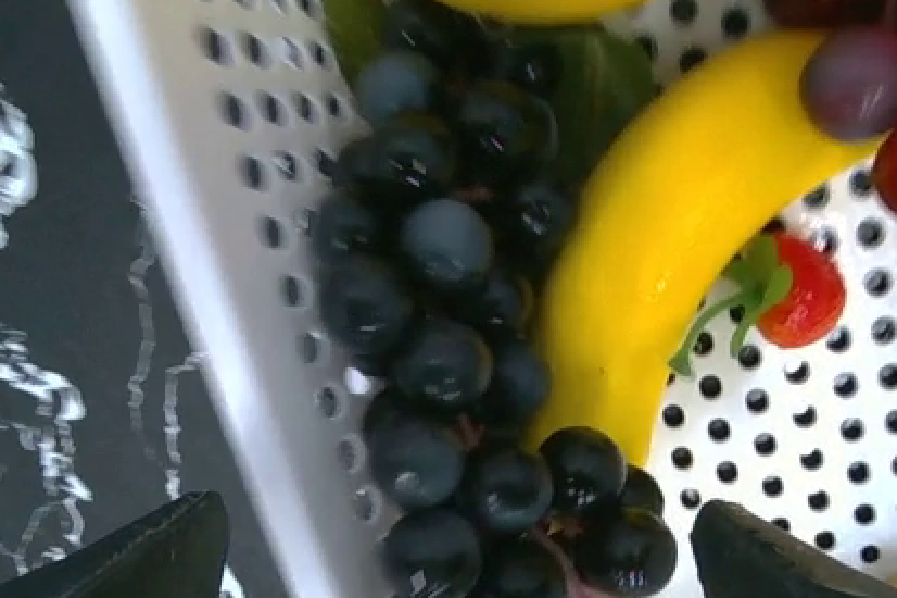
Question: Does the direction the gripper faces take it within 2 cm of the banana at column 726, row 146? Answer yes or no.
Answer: no

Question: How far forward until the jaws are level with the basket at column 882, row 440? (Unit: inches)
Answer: approximately 2.0 in

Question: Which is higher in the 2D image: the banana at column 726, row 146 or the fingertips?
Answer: the banana at column 726, row 146

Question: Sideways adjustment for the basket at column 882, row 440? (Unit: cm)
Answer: right: 10.5 cm

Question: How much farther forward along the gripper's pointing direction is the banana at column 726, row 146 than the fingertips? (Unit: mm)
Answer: approximately 64 mm

